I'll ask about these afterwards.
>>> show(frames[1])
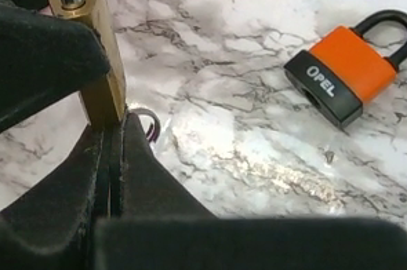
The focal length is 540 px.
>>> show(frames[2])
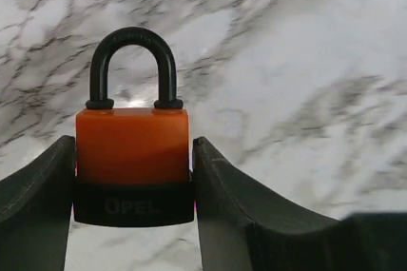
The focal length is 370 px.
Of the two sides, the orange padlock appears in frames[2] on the left.
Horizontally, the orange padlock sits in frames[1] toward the right.
